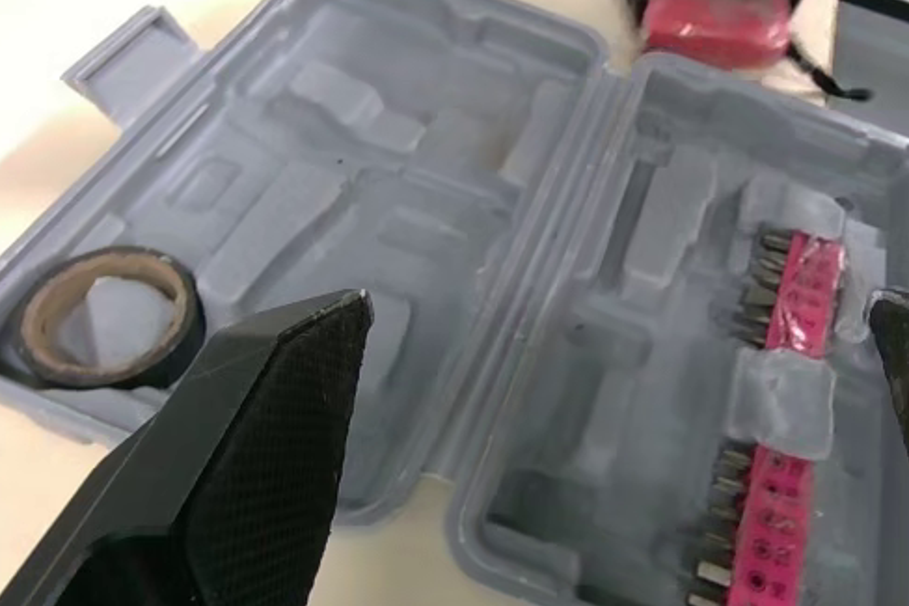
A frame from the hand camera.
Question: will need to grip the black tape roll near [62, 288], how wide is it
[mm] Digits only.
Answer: 44

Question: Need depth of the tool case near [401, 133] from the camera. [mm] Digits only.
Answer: 236

